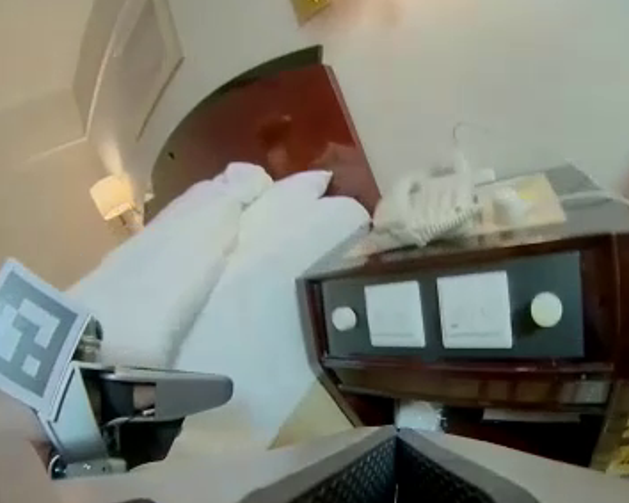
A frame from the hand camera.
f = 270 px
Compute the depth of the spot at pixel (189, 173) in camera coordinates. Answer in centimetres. About 139.2 cm.
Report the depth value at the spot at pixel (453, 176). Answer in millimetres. About 453 mm.
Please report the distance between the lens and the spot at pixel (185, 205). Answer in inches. About 26.2 in.
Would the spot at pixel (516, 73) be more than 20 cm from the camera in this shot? Yes.
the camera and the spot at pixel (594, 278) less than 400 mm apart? Yes.
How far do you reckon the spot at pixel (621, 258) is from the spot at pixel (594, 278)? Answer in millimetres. About 35 mm.
